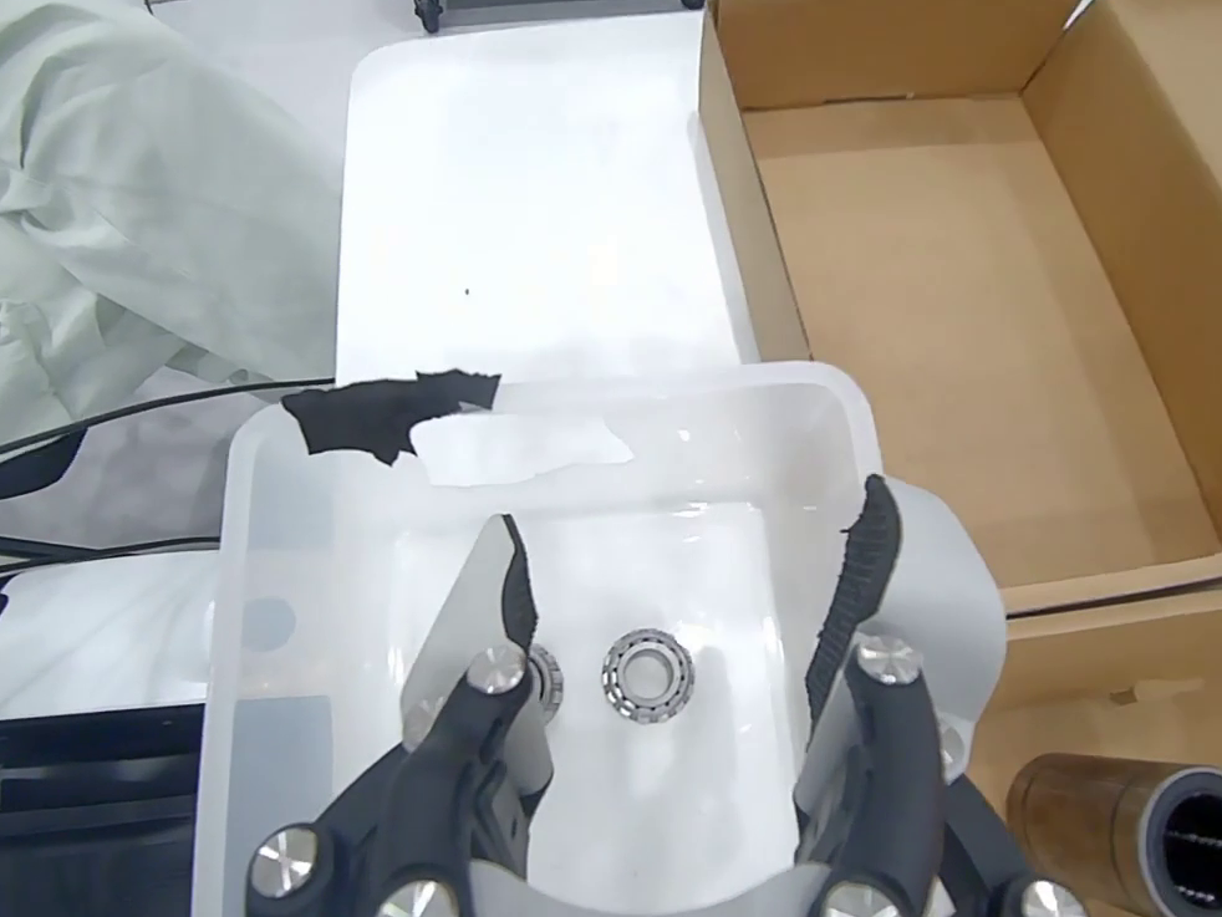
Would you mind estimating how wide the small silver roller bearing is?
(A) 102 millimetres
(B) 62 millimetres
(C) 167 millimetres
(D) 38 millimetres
D
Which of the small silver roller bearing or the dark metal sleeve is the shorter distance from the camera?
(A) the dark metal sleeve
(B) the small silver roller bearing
A
